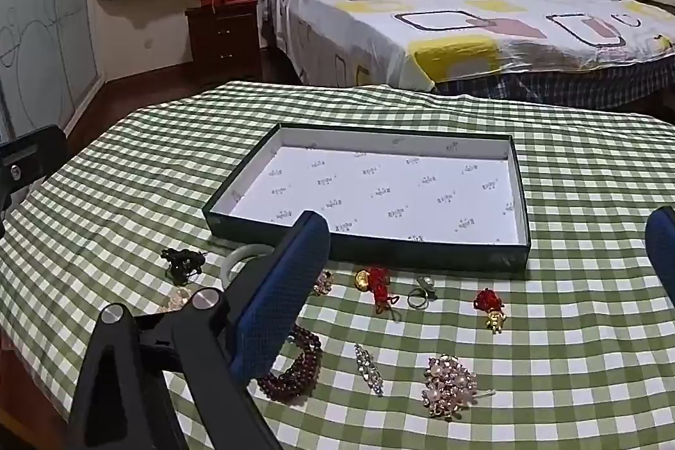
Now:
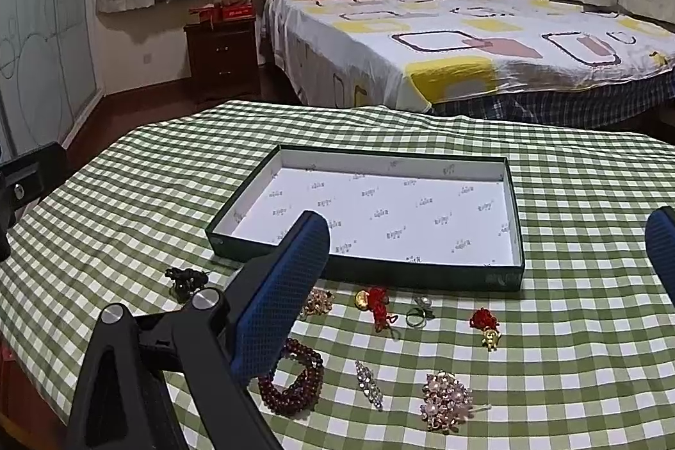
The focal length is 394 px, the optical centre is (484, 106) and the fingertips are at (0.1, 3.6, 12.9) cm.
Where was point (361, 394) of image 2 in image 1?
[360, 379]
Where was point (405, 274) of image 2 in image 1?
[407, 253]
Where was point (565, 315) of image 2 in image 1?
[572, 296]
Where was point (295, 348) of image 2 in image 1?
[293, 331]
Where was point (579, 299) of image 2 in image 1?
[586, 280]
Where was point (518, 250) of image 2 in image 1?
[523, 230]
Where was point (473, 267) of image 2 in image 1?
[477, 246]
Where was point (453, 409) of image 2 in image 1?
[456, 395]
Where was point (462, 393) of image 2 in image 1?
[466, 377]
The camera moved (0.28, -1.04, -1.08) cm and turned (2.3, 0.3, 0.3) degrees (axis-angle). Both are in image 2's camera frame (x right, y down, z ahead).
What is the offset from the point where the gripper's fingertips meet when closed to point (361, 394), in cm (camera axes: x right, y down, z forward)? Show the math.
Same point in image 1: (360, 379)
Lens distortion: too large to triangulate
Depth by eye ≈ 22.4 cm
Right of the camera ≈ -9.2 cm
Down from the camera ≈ 21.5 cm
From the fingertips = (right, down, depth) − fingertips = (-9.2, 21.5, 22.4) − (0.1, 3.6, 12.9) = (-9.3, 17.9, 9.5) cm
Would closing now pinch that exact spot? no
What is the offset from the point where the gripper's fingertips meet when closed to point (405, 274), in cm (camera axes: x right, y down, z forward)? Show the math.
Same point in image 1: (407, 253)
Lens distortion: too large to triangulate
Depth by eye ≈ 33.0 cm
Right of the camera ≈ -7.2 cm
Down from the camera ≈ 15.3 cm
From the fingertips = (right, down, depth) − fingertips = (-7.2, 15.3, 33.0) − (0.1, 3.6, 12.9) = (-7.3, 11.7, 20.1) cm
Would closing now pinch that exact spot? no
